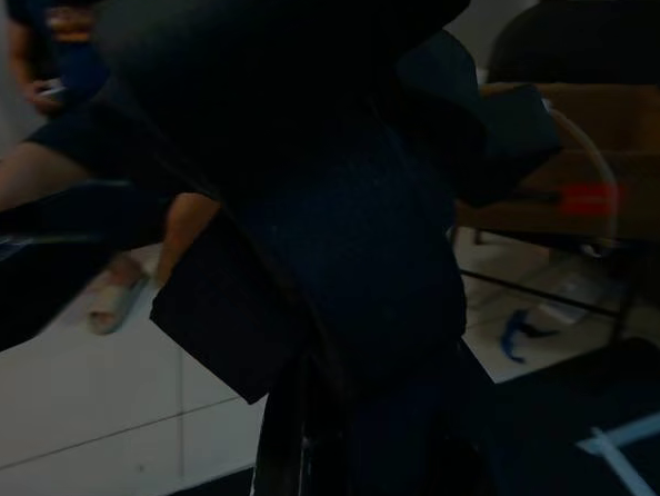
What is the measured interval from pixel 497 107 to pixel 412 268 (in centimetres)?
4.1

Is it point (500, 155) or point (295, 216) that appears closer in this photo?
point (295, 216)

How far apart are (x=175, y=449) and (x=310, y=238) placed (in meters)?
1.06

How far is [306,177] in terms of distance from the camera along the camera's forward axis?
6.3cm

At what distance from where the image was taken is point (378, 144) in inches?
2.50

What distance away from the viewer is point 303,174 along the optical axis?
0.208 feet

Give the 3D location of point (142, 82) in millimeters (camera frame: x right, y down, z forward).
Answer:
(-23, -20, 55)

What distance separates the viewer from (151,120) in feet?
0.19

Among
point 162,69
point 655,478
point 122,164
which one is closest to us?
point 162,69

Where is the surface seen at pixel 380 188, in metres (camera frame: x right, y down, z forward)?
(0.007, -0.008, 0.062)

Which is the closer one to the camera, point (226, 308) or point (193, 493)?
point (226, 308)

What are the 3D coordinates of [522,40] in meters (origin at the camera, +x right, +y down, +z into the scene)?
(0.427, -0.460, 0.987)

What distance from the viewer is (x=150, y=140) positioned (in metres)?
0.07

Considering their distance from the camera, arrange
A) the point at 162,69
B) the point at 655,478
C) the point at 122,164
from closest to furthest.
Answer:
the point at 162,69
the point at 122,164
the point at 655,478

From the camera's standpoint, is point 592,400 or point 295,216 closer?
point 295,216

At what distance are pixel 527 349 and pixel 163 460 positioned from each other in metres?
0.85

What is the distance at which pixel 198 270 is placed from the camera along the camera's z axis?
7.0 centimetres

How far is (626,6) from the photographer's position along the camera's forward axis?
0.90 metres

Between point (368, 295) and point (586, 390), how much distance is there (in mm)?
1102

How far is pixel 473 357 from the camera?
0.247 ft

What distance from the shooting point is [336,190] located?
0.205 ft
